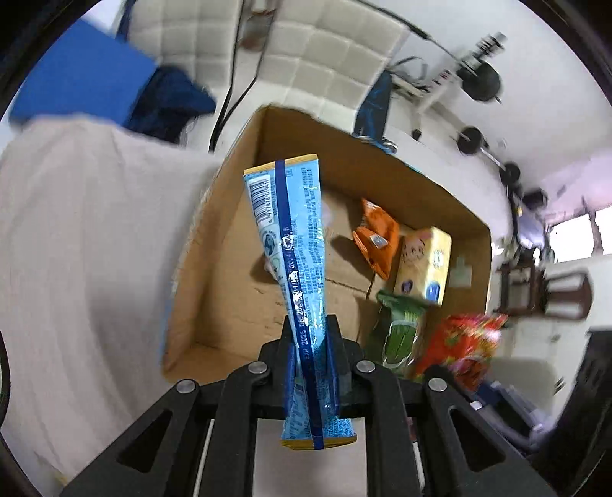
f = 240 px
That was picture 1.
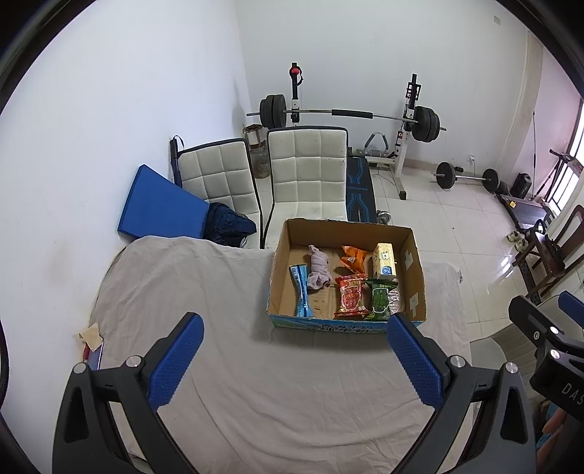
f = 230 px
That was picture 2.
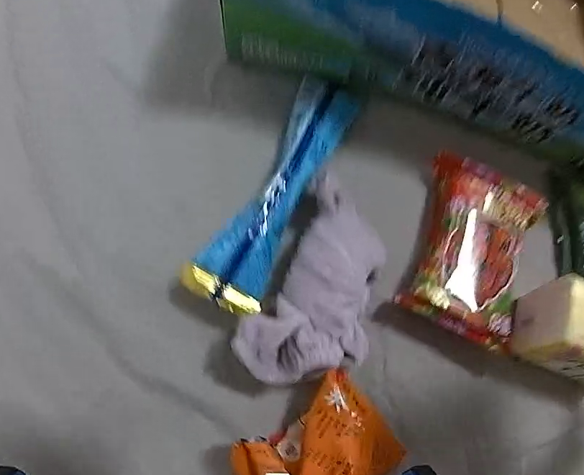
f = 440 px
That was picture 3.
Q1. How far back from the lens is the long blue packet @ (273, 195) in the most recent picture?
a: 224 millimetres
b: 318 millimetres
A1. a: 224 millimetres

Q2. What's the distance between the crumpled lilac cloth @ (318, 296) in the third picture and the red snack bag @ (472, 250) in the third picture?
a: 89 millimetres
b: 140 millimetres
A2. a: 89 millimetres

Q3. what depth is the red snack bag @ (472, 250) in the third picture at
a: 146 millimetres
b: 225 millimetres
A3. b: 225 millimetres

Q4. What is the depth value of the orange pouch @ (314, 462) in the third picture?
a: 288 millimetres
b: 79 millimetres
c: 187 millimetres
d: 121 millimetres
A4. c: 187 millimetres

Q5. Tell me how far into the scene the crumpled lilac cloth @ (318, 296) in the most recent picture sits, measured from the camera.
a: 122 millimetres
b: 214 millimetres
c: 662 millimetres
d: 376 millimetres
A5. b: 214 millimetres

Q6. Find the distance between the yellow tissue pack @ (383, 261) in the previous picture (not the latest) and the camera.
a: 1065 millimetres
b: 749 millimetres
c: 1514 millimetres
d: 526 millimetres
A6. d: 526 millimetres

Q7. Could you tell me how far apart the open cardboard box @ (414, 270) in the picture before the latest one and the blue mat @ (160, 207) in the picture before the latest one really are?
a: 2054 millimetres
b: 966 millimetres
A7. b: 966 millimetres

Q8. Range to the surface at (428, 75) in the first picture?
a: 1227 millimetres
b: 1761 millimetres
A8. a: 1227 millimetres

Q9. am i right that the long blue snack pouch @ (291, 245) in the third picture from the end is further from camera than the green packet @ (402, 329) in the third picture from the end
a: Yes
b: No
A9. b: No

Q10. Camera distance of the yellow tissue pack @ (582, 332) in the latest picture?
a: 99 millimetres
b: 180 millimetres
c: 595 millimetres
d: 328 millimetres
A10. b: 180 millimetres

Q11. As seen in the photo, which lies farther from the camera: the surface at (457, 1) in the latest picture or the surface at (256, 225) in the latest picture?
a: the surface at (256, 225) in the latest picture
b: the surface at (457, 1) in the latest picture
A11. a: the surface at (256, 225) in the latest picture

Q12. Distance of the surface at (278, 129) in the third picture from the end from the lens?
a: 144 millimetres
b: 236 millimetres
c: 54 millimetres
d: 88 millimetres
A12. b: 236 millimetres

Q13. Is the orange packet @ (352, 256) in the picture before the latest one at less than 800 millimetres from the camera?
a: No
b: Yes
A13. b: Yes

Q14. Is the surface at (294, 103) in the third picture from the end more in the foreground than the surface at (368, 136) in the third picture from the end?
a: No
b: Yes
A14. b: Yes

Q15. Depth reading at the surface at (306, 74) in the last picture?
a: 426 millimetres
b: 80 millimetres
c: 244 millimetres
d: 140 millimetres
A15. c: 244 millimetres

